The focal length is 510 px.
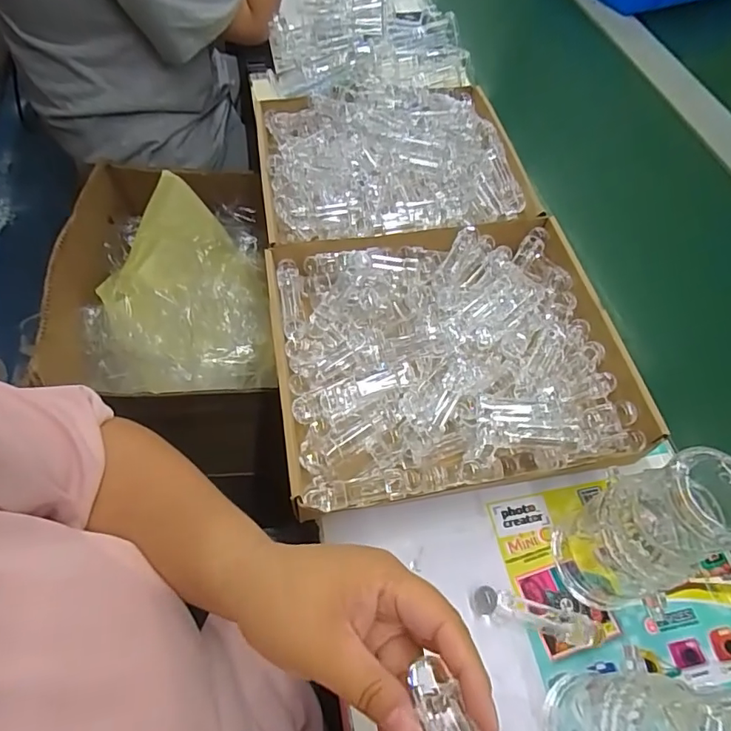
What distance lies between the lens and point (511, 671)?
38.0cm

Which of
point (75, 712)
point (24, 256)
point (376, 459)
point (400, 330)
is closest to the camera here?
point (75, 712)

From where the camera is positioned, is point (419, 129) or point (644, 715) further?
point (419, 129)

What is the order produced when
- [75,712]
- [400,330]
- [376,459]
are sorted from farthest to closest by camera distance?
[400,330]
[376,459]
[75,712]

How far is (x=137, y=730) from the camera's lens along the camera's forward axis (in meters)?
0.228

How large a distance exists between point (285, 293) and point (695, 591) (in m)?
0.450

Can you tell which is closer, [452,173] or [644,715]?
[644,715]

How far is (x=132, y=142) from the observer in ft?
2.792

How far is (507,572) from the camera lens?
1.370 ft

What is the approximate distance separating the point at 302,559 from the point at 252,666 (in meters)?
0.232

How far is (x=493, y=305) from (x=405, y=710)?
1.155 feet

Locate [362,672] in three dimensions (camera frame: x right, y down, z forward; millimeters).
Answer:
(-1, 134, 222)

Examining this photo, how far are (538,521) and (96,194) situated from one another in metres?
0.824

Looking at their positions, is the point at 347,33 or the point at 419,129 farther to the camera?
the point at 347,33

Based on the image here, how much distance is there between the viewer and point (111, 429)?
0.362 meters

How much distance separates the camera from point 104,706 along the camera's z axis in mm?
220

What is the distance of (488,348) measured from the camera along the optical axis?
473mm

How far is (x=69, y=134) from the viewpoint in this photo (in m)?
0.840

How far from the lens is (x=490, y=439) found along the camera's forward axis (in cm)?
42.8

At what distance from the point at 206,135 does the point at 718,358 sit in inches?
37.49

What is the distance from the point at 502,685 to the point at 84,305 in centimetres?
69.7

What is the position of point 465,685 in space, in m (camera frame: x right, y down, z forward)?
(0.041, 0.132, 0.211)

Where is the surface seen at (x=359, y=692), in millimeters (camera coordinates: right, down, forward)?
(-2, 141, 220)
